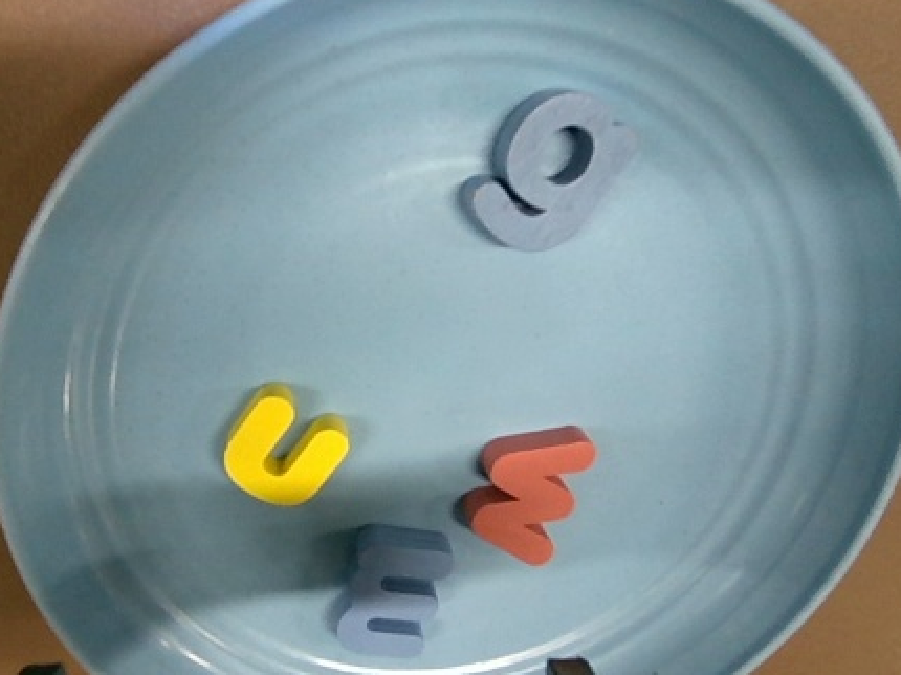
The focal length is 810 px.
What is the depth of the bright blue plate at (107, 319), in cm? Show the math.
Real size ≈ 19.1 cm
Edge pixels: (52, 628), (866, 99)
Size in the image = √((866 − 52)² + (628 − 99)²) = 971 px
Distance = focal length × real size ÷ size in the image = 810 × 19.1 ÷ 971 = 15.9 cm
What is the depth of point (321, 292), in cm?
17.2
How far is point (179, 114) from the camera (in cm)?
14.2
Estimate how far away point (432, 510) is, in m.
0.198
